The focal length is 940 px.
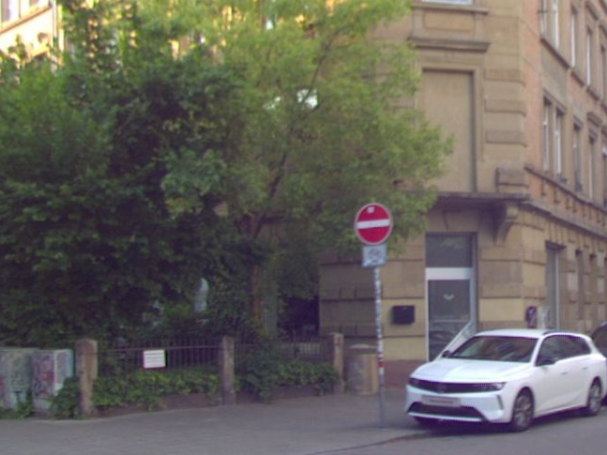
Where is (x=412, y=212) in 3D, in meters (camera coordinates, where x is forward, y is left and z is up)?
(16.68, -1.96, 0.26)

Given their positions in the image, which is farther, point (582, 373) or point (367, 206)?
point (367, 206)

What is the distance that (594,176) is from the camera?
93.7 ft

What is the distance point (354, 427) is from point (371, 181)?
4.26 meters

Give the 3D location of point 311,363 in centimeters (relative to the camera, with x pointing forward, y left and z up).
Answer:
(2208, -23, -311)

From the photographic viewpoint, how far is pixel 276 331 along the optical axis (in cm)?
2131

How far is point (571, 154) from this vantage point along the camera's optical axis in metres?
25.7

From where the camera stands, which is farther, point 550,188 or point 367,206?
point 550,188

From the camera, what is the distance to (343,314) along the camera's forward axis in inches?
839

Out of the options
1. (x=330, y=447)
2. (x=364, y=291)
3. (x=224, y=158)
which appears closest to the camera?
(x=330, y=447)

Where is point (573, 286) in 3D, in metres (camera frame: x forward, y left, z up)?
(25.30, -7.51, -1.57)

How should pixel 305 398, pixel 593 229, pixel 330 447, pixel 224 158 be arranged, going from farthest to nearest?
pixel 593 229, pixel 305 398, pixel 224 158, pixel 330 447

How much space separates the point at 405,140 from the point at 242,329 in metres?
7.05

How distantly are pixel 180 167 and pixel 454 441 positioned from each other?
6.00m

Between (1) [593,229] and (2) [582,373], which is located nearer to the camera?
(2) [582,373]

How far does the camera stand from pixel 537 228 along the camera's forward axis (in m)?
21.9

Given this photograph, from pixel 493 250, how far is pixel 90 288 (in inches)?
350

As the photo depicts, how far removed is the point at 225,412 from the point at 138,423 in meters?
2.00

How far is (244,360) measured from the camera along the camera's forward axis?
1784cm

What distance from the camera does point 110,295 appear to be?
1663cm

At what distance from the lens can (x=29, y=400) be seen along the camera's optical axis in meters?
16.6

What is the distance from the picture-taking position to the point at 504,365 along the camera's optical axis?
13410mm

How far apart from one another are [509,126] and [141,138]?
899cm
